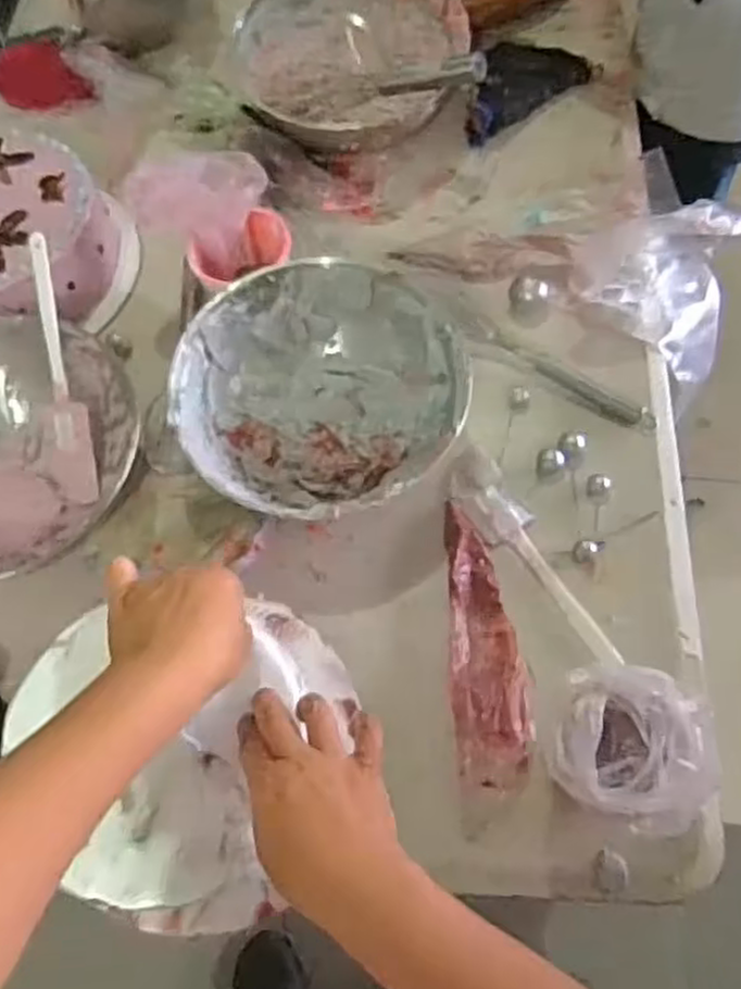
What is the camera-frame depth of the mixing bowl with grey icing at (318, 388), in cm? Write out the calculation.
Opposite edges: (168, 388), (471, 388)
Physical size parallel to the image plane ≈ 26.2 cm
Size in the image = 471 − 168 = 303 px
Focal length ≈ 790 px
Depth = focal length × physical size / size in the image = 790 × 26.2 / 303 = 68.3 cm
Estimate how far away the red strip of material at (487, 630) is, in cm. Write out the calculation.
Opposite edges: (461, 512), (492, 792)
Physical size parallel to the image plane ≈ 22.1 cm
Size in the image = √((492 − 461)² + (792 − 512)²) = 282 px
Depth = focal length × physical size / size in the image = 790 × 22.1 / 282 = 61.9 cm
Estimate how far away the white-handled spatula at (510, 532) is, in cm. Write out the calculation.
Opposite edges: (452, 465), (625, 663)
Physical size parallel to the image plane ≈ 21.7 cm
Size in the image = √((625 − 452)² + (663 − 465)²) = 263 px
Depth = focal length × physical size / size in the image = 790 × 21.7 / 263 = 65.2 cm
